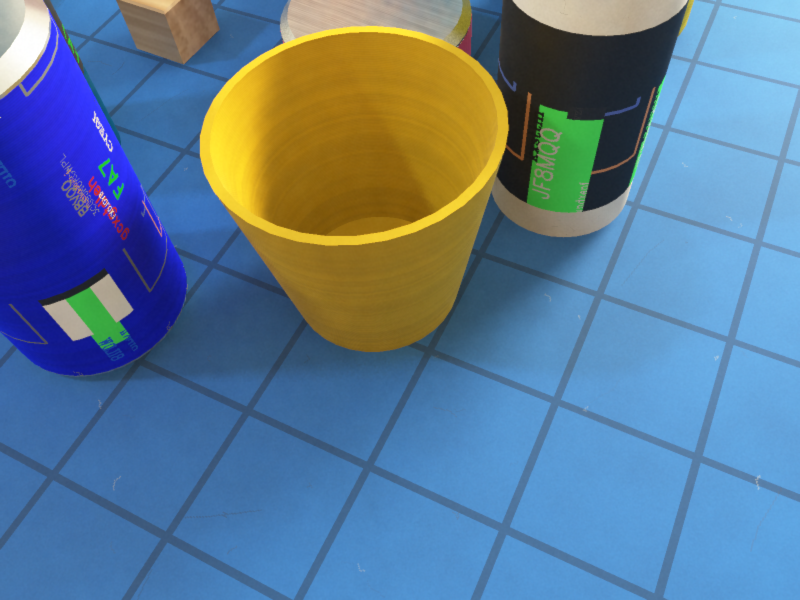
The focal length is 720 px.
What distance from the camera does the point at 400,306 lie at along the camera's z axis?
0.741ft

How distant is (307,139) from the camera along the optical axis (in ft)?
0.834

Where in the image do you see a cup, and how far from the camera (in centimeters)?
(357,172), 27.2 centimeters

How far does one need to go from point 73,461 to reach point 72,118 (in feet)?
0.387

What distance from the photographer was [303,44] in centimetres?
23.1

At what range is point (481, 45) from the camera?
0.350 metres

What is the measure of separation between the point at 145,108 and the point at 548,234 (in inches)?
7.81

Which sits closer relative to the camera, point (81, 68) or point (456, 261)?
point (456, 261)

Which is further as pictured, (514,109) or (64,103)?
(514,109)

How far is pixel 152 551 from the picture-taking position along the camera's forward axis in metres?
0.225

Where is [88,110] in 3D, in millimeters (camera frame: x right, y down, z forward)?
(-87, -53, 199)

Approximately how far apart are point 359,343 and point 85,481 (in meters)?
0.102

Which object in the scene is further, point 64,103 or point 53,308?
point 53,308

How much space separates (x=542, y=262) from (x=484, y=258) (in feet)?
0.073

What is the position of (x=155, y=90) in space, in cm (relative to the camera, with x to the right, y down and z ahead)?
(-11.8, -10.1, 34.5)

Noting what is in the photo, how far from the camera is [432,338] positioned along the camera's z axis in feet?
0.856

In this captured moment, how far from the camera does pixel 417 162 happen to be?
263mm

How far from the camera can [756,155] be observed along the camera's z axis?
0.300 meters
